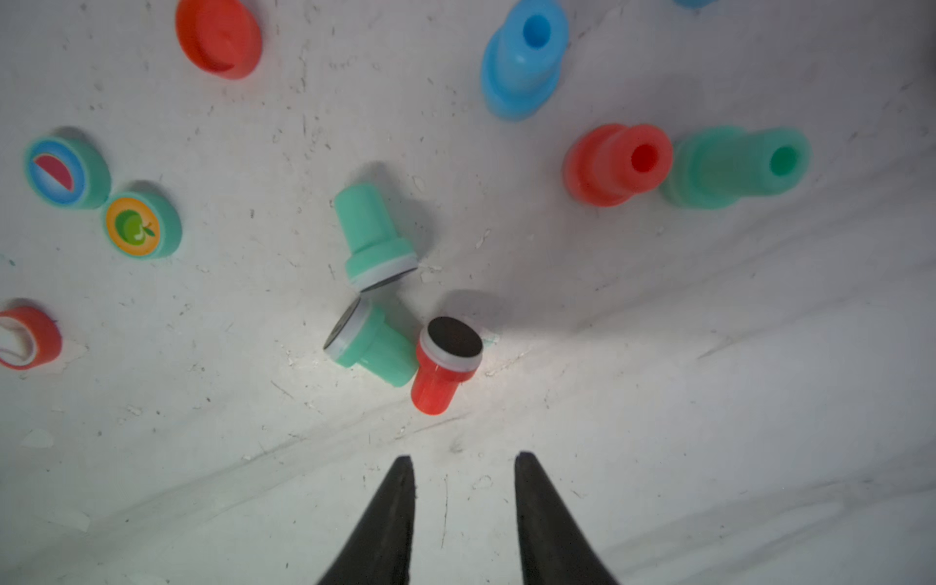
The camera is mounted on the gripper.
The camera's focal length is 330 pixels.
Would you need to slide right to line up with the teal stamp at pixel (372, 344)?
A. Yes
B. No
B
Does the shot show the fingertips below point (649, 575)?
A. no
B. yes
A
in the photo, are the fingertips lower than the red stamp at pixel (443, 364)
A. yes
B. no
A
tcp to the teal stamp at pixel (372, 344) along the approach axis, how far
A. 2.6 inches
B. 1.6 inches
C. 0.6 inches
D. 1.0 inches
B
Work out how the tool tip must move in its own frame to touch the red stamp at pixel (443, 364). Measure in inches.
Left 0.3 inches / up 0.3 inches / forward 1.4 inches.
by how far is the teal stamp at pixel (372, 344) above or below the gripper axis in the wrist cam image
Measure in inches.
Up 0.5 inches.
